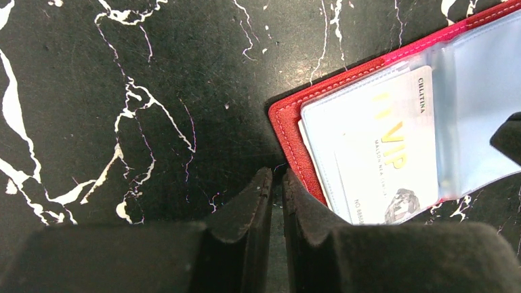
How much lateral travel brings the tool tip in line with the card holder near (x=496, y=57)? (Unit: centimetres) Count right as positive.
+10.8
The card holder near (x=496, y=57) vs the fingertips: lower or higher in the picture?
higher
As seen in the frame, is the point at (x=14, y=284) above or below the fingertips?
below
